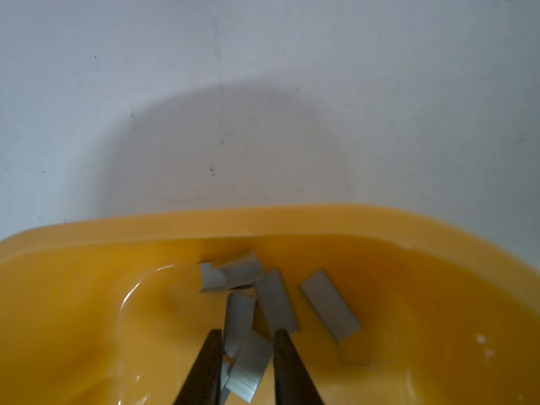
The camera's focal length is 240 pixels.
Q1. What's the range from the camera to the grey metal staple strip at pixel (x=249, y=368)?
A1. 10 centimeters

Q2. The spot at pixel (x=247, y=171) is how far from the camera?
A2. 11 centimeters

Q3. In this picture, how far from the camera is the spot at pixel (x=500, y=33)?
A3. 11 centimeters

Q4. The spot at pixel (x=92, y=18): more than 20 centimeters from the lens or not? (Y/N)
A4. N

